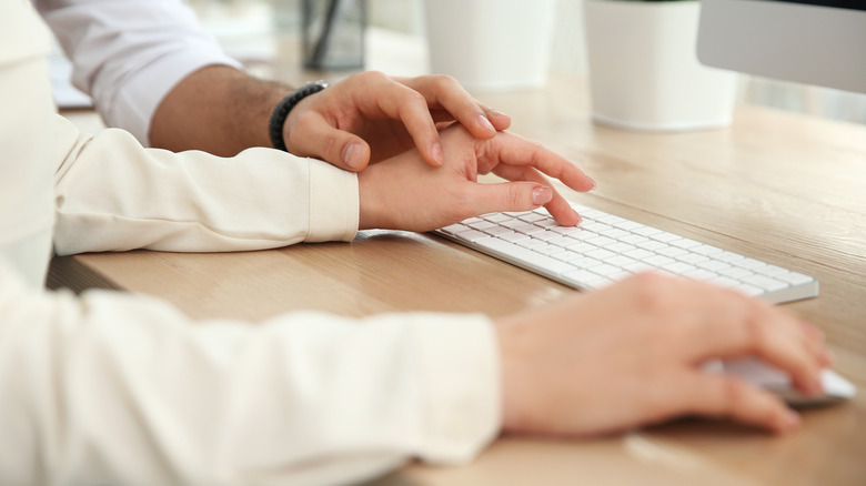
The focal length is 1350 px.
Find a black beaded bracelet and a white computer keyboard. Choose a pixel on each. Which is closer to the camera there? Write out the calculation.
Black beaded bracelet: at (287, 109), depth ≈ 101.0 cm
White computer keyboard: at (620, 254), depth ≈ 81.0 cm
Compare the depths: 81.0 < 101.0
Closer to the camera: white computer keyboard
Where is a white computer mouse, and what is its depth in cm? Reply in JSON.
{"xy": [784, 382], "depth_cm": 62.6}
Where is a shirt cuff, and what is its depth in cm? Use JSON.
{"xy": [459, 387], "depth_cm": 60.3}
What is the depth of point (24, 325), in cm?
61.2
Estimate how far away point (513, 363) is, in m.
0.617
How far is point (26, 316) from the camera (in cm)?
61.6
